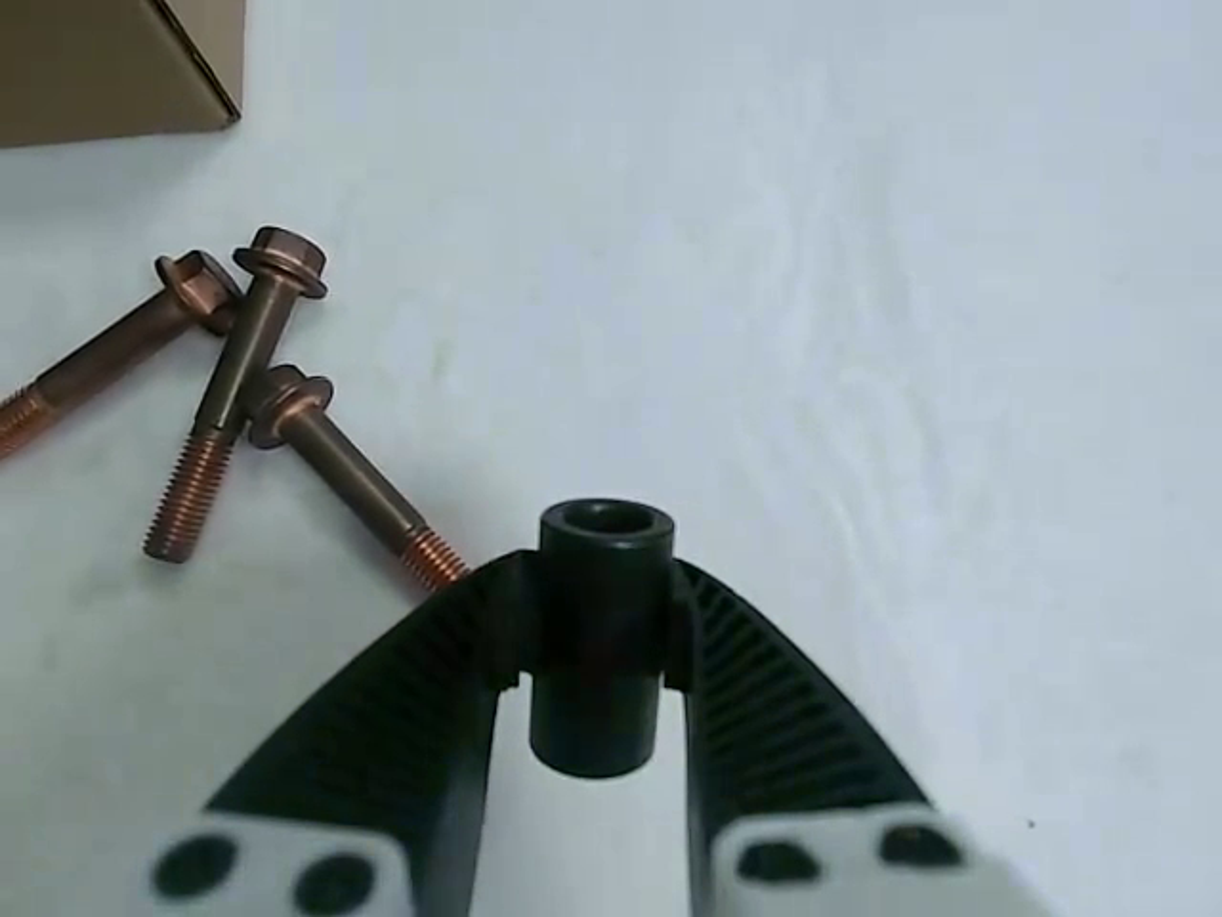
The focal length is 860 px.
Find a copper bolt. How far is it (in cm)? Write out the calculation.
Position in the image: (287, 262)
Edges: (194, 548), (292, 233)
Apparent size = √((292 − 194)² + (548 − 233)²) = 330 px
Actual size ≈ 7.1 cm
Distance from the camera = focal length × actual size / apparent size = 860 × 7.1 / 330 = 18.5 cm
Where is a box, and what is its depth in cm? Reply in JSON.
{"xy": [90, 67], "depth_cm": 18.9}
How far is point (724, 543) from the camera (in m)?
0.19
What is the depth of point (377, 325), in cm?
20.0
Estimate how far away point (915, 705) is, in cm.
17.8
